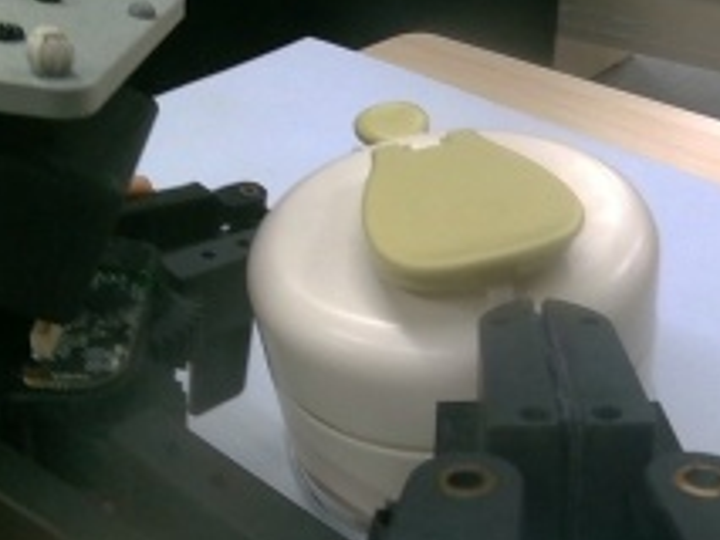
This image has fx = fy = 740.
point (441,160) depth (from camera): 0.13 meters
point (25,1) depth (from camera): 0.12 meters
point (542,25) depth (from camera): 1.34 meters
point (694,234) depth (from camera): 0.31 meters
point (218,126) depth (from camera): 0.47 meters
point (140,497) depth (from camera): 0.12 meters
